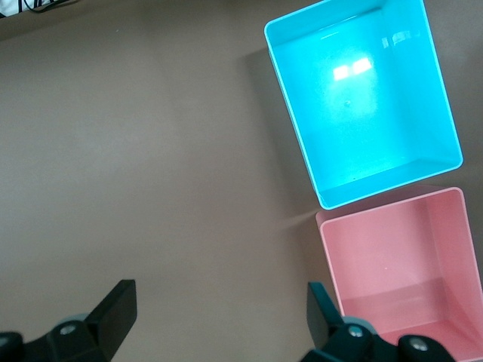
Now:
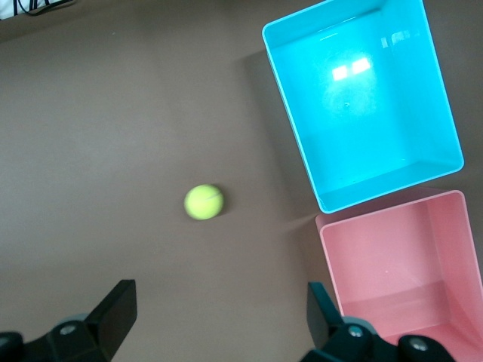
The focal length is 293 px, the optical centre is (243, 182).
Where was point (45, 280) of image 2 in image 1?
[47, 276]
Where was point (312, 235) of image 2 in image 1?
[312, 232]
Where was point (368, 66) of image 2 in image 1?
[369, 66]
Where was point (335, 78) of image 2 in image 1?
[336, 78]
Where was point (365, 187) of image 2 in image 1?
[365, 184]
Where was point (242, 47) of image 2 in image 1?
[244, 45]
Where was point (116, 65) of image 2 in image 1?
[119, 62]
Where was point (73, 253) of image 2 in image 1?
[75, 248]
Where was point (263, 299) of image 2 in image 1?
[264, 295]
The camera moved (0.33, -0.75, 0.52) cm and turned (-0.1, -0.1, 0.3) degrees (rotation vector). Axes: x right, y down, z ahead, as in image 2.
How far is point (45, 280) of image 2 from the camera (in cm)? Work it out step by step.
In image 1: (47, 276)
Lens distortion: small
With the camera's turn undone = (47, 276) rotated by (0.1, 0.1, -0.3) degrees = (48, 276)
Parallax in y = 276 - 280 = -4 px, too small to triangulate
Estimated depth ≈ 62.8 cm
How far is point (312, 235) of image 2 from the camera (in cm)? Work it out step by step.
In image 1: (312, 232)
Lens distortion: small
With the camera's turn undone = (312, 232) rotated by (0.1, 0.1, -0.3) degrees = (313, 231)
Parallax in y = 231 - 235 = -4 px, too small to triangulate
Estimated depth ≈ 58.7 cm
